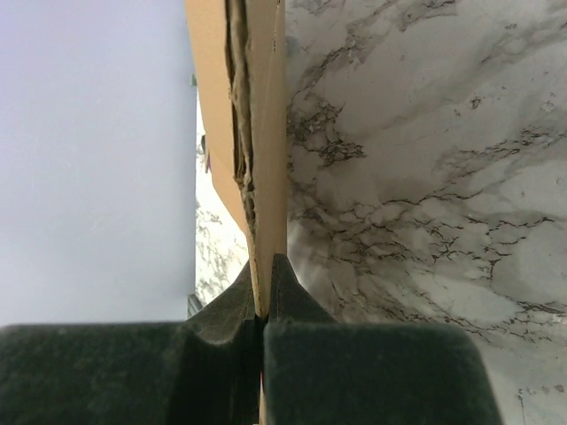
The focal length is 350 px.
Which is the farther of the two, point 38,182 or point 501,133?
point 38,182

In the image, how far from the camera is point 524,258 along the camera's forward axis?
196 millimetres

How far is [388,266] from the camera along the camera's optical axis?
0.947 feet

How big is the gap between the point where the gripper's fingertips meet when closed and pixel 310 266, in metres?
0.25

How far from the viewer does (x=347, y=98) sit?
1.055 ft

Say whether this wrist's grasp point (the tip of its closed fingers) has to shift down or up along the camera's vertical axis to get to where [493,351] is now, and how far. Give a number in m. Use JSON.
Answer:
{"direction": "down", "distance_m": 0.066}

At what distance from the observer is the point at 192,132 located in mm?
816

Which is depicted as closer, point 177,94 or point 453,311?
point 453,311

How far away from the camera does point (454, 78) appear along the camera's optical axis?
0.745 feet

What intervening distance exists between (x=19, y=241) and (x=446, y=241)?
2.645ft

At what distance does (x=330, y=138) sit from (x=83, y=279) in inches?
27.45

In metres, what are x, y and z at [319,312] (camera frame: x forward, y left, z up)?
(0.083, -0.008, -0.023)

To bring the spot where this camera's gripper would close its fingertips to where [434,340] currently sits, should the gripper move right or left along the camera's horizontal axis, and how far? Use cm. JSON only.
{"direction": "right", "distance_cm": 1.9}

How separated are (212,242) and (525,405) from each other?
0.59 m

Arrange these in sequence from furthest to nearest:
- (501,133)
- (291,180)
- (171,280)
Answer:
(171,280) > (291,180) > (501,133)

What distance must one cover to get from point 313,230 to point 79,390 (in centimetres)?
35.8

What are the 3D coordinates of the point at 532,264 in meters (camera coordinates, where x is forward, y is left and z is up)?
(0.192, -0.138, -0.028)

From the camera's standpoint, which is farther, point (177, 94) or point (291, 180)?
point (177, 94)

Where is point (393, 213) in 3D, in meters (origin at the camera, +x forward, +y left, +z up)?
(0.281, -0.087, 0.001)

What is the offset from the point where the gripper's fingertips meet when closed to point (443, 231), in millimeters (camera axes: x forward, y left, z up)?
(92, -115, 8)

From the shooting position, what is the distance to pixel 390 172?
0.28 meters

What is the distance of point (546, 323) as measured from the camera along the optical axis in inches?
7.39

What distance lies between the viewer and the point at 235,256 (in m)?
0.60

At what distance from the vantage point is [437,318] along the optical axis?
24.9cm

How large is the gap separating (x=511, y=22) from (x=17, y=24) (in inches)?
31.40

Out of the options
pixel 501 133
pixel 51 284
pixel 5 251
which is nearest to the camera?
pixel 501 133
